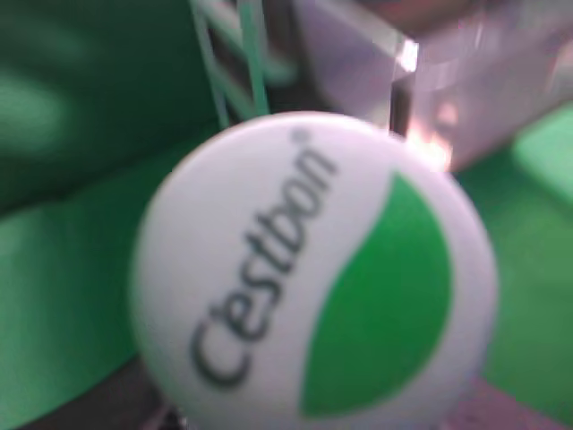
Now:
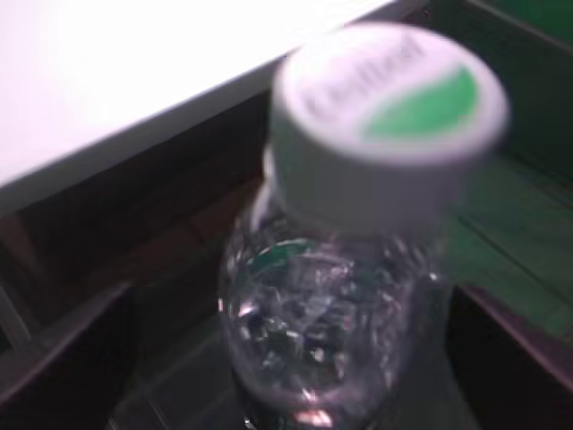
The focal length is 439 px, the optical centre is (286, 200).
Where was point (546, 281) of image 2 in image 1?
out of view
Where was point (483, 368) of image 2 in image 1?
on the gripper
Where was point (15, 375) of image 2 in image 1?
on the gripper
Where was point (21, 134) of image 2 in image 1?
out of view
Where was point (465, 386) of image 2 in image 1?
on the gripper
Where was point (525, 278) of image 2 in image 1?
out of view
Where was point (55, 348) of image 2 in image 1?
on the gripper
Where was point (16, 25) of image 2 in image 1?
out of view
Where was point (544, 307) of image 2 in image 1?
out of view
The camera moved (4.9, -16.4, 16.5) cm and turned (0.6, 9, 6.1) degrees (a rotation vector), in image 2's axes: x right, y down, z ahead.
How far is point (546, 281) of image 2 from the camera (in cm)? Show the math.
Match in image 1: out of view, so can't triangulate
Depth by eye: about 45.3 cm
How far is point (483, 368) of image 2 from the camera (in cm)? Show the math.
Match in image 1: it moves with the camera, so can't triangulate
Depth by eye: about 10.2 cm
